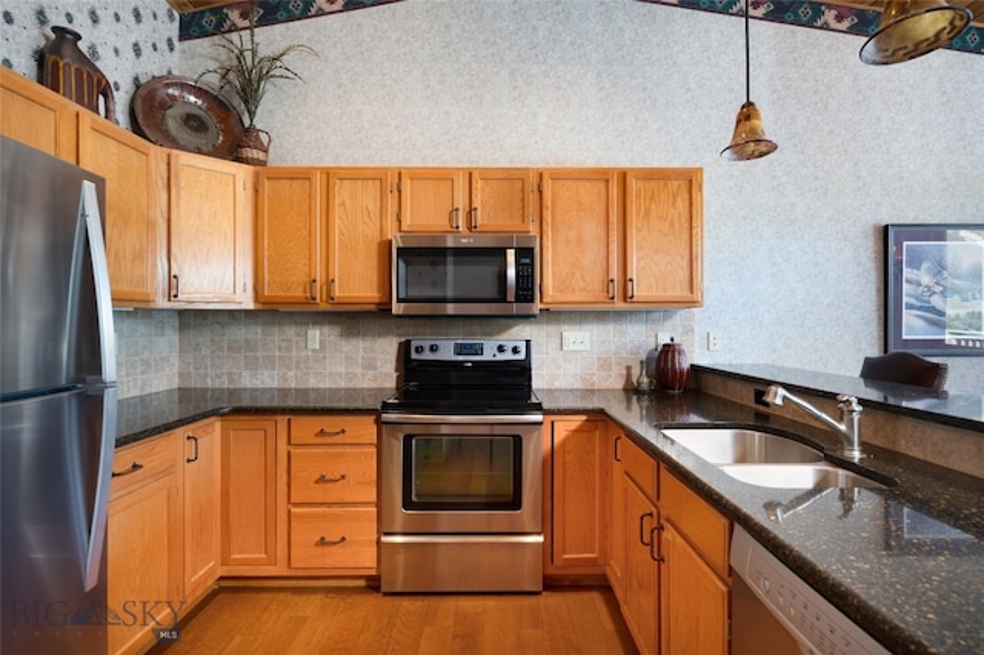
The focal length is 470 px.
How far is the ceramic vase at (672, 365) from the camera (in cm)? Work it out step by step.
Opposite edges: (672, 339), (672, 392)
Physical size ≈ 28.5 cm
Size in the image = 392 − 339 = 53 px
Distance from the camera = focal length × physical size / size in the image = 470 × 28.5 / 53 = 252.7 cm
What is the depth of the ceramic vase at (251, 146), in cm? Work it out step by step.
Opposite edges: (253, 127), (253, 166)
Physical size ≈ 20.9 cm
Size in the image = 166 − 127 = 39 px
Distance from the camera = focal length × physical size / size in the image = 470 × 20.9 / 39 = 251.9 cm
